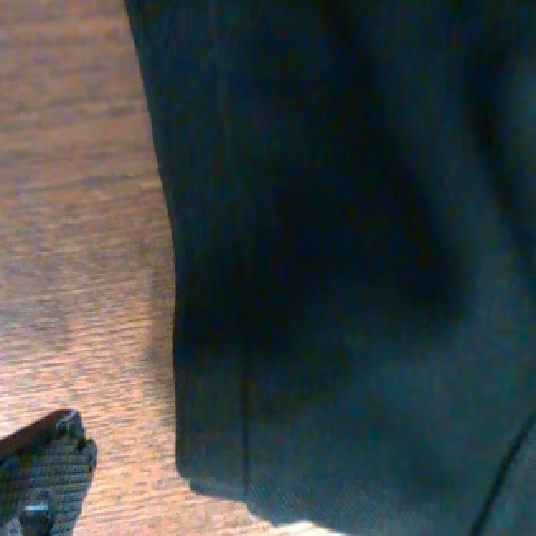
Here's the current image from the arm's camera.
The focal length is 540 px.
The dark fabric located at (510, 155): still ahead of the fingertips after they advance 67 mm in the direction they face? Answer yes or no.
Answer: no
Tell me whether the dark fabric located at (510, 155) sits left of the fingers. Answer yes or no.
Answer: no
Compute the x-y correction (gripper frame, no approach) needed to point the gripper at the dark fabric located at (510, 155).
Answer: 40 mm to the right and 39 mm up
